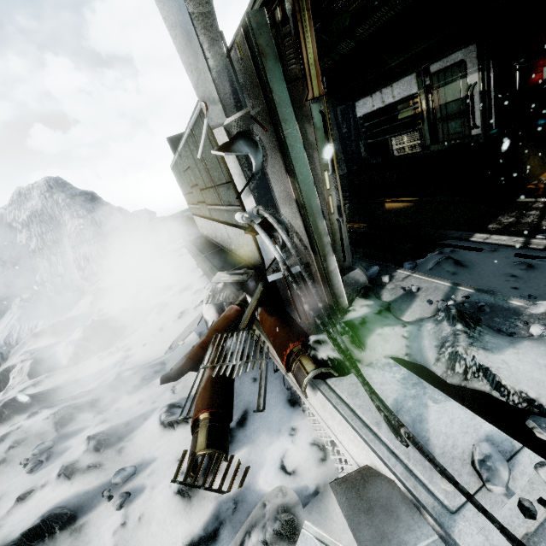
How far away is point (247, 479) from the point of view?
2.00 metres

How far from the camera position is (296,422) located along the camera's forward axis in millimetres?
2203

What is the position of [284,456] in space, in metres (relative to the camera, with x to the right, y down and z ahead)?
(0.09, 1.35, 2.01)

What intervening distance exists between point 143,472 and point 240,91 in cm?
319

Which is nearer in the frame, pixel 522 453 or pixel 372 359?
pixel 522 453

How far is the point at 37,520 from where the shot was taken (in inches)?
78.7

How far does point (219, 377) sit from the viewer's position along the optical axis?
8.86 ft

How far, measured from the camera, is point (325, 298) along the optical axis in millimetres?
3130

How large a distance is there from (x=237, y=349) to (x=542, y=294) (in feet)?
10.3

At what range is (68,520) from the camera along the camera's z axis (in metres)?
2.03

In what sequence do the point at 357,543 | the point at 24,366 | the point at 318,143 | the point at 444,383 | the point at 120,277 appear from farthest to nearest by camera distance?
the point at 120,277 → the point at 24,366 → the point at 318,143 → the point at 444,383 → the point at 357,543

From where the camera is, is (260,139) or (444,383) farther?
(260,139)

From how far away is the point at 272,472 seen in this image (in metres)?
1.98

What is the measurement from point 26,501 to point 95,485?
520 mm

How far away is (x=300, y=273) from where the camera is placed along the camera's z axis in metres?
3.31

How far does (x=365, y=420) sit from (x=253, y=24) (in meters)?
2.92

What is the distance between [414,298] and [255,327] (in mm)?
1828

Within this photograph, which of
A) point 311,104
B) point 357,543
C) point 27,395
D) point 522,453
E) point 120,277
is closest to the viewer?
point 357,543

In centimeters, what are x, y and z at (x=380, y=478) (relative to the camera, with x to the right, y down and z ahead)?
(60, 114, 152)

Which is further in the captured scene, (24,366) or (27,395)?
(24,366)

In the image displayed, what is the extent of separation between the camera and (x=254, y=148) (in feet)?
7.32

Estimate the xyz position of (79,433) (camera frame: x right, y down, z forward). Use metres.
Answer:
(-1.94, 1.61, 2.73)

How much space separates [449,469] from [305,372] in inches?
39.8
